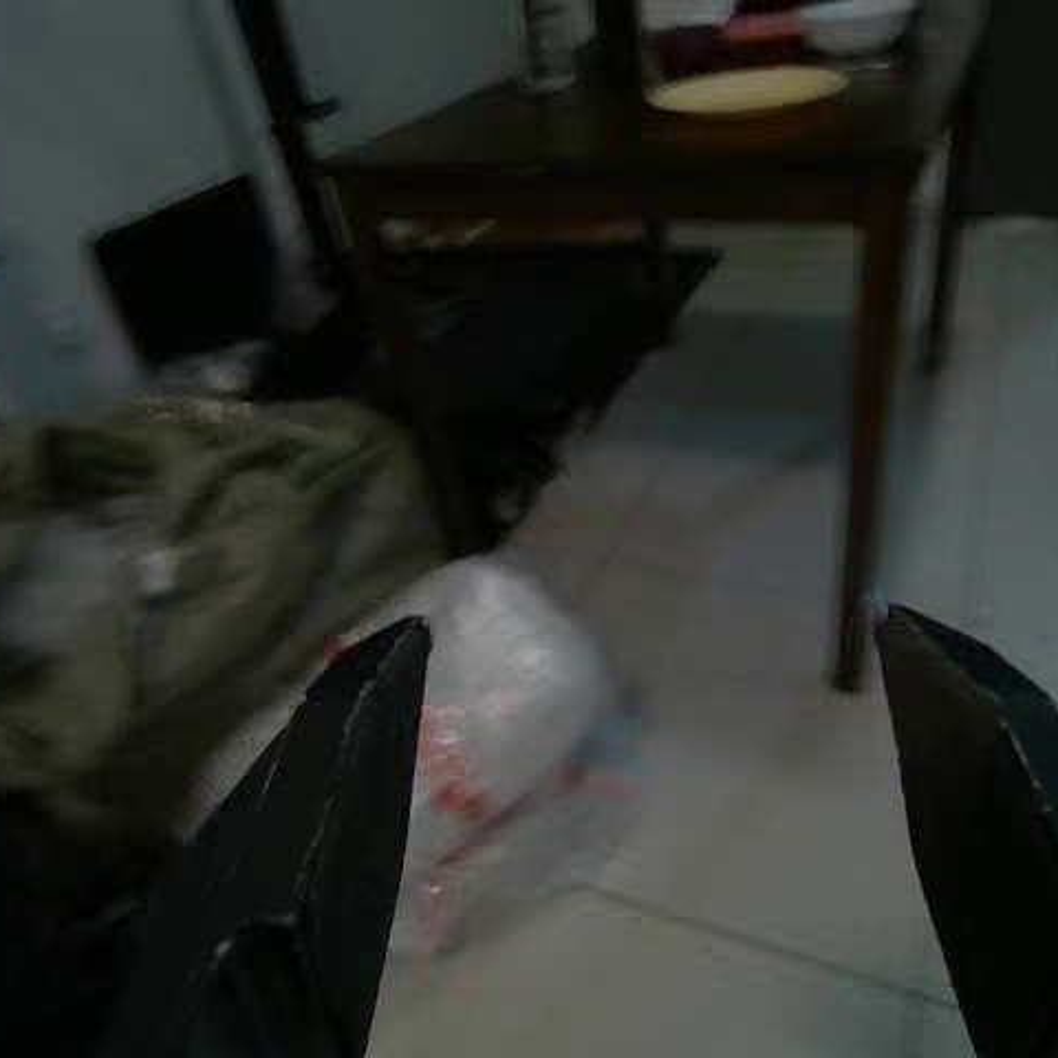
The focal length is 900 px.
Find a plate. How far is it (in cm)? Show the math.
Position in the image: (739, 93)
Edges: (649, 102), (846, 83)
Size in pixels = √((846 - 649)² + (102 - 83)²) = 198 px
Physical size ≈ 20.8 cm
Distance = focal length · physical size / size in pixels = 900 · 20.8 / 198 = 94.5 cm
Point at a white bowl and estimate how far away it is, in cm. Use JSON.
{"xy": [847, 34], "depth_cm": 109.3}
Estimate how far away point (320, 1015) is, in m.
0.069
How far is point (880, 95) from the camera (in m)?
0.918
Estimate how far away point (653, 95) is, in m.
0.999
